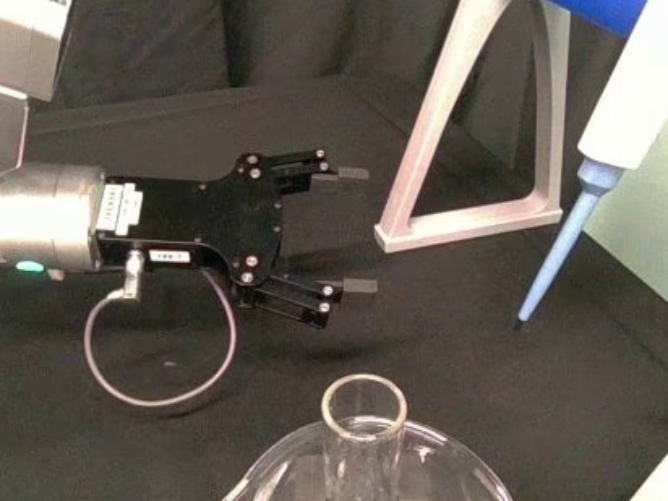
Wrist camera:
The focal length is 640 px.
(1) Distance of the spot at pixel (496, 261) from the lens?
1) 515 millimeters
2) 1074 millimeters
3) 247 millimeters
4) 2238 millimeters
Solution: 1)
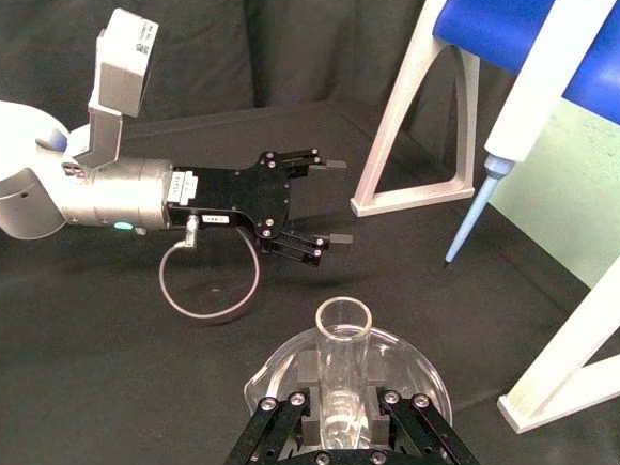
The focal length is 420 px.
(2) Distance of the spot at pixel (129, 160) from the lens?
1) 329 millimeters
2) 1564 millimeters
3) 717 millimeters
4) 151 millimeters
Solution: 1)
